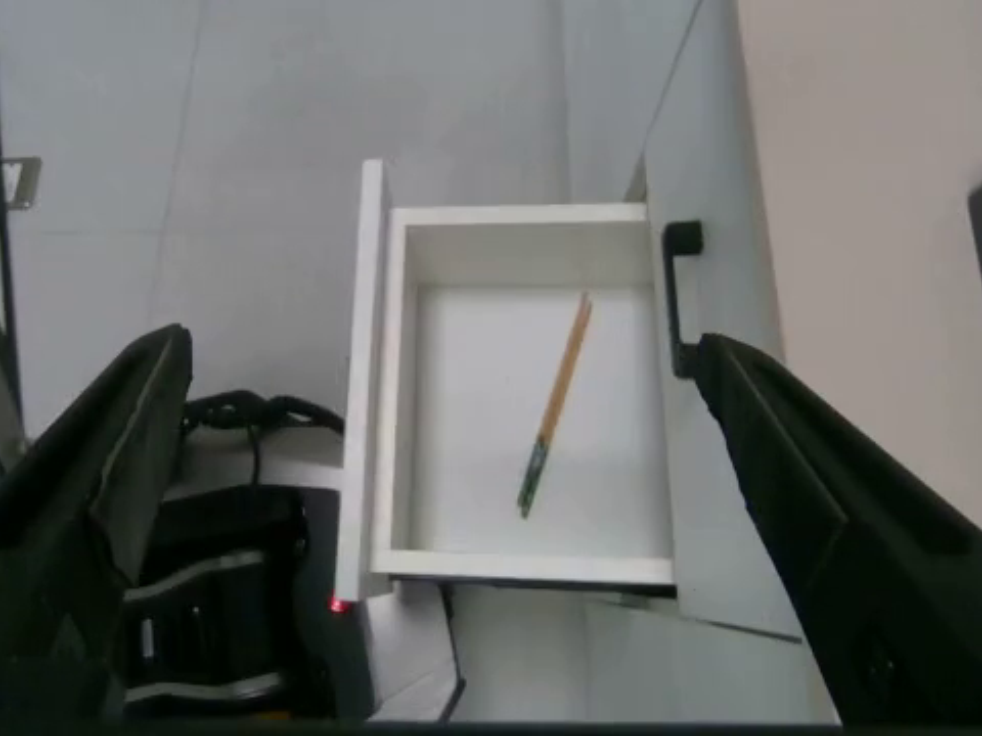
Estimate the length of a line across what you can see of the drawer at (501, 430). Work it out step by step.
Real span ≈ 33.1 cm
Opposite edges: (497, 207), (505, 579)
Span in the image = sqrt((505 - 497)^2 + (579 - 207)^2) = 372 px
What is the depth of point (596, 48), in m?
0.794
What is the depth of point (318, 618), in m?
0.808
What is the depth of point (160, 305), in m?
1.288
